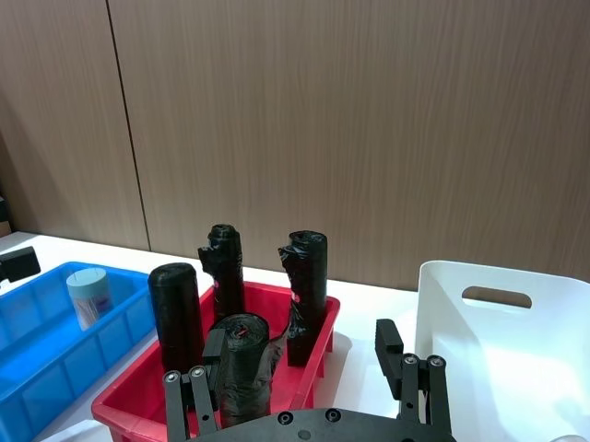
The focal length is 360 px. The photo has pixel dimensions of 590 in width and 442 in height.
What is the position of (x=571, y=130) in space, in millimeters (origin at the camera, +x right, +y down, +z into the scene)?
(364, -120, 471)

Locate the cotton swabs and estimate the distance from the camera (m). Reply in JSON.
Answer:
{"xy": [88, 296], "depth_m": 0.488}

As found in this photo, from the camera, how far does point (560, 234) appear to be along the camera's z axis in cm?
52.1

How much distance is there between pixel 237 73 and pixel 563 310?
559mm

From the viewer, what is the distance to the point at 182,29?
1.901 feet

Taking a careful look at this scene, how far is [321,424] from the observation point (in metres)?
0.103

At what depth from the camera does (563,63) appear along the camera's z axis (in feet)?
1.473

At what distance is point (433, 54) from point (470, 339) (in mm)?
387

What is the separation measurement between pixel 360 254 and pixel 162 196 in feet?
1.298

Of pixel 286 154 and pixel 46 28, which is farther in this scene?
pixel 46 28

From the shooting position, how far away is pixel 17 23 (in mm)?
669

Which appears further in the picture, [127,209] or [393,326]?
[127,209]

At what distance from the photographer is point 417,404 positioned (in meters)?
0.122

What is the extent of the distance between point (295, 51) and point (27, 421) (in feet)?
1.816

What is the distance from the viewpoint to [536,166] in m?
0.498

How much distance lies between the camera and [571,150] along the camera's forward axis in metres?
0.479

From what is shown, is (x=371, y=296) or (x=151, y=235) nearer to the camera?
(x=371, y=296)

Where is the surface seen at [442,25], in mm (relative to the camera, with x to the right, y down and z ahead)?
(195, -258, 472)
